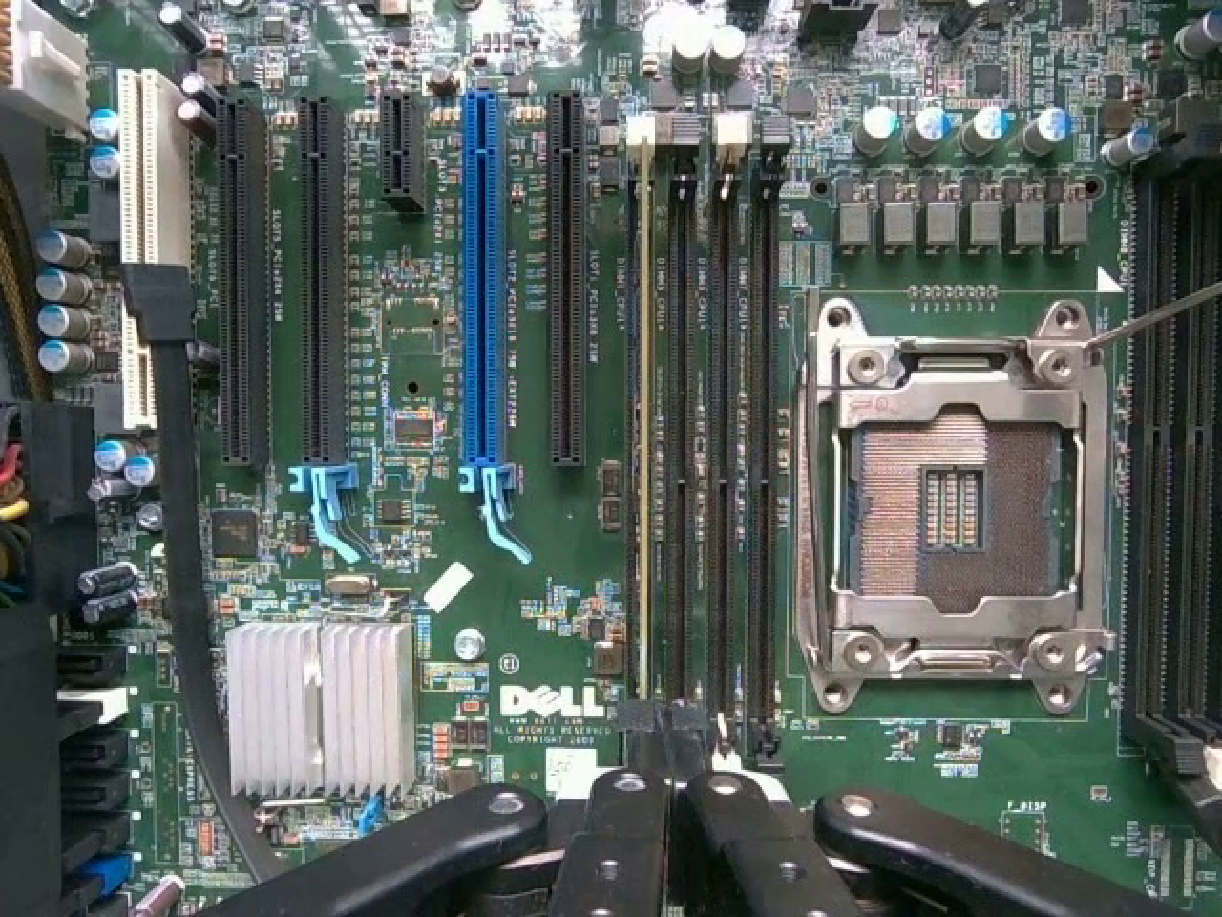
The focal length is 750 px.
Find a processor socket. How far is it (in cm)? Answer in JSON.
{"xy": [949, 501], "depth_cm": 18.5}
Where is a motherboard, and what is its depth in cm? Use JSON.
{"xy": [571, 631], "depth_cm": 19.1}
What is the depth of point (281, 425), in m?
0.192
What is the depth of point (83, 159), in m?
0.192
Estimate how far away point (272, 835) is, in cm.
19.4
